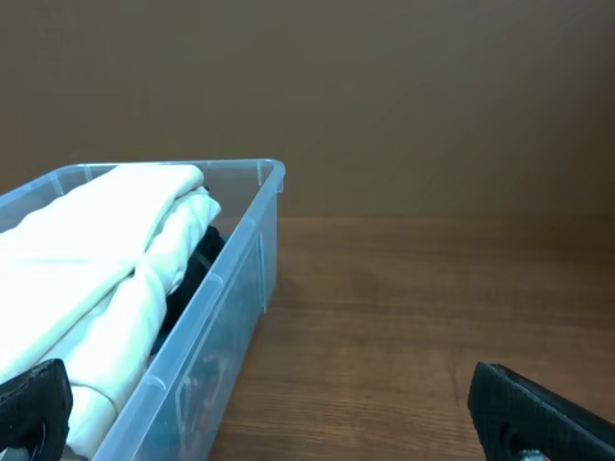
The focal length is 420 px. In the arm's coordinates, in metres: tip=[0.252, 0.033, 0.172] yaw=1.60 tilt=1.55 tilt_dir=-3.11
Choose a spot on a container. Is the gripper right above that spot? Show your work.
Container: at (165, 424)
Spot straight below the gripper: below the picture
Offset right in the picture ≈ -0.055 m
Offset up in the picture ≈ 0.053 m
Picture right, in the arm's axes = (cos(yaw), sin(yaw)) = (cos(1.60), sin(1.60)) = (-0.029, 1.000)
Picture up, in the arm's axes = (-sin(yaw), cos(yaw)) = (-1.000, -0.029)
Move = offset right × picture right + offset up × picture up = -0.055 × (-0.029, 1.000) + 0.053 × (-1.000, -0.029) = (-0.051, -0.057) m
Goal = tip + move = (0.252, 0.033) + (-0.051, -0.057) = (0.201, -0.024) m
Length of the move = √((-0.051)² + (-0.057)²) = 0.076 m
Lined up (within 0.02 m)? 0.076 ≥ 0.02, so no
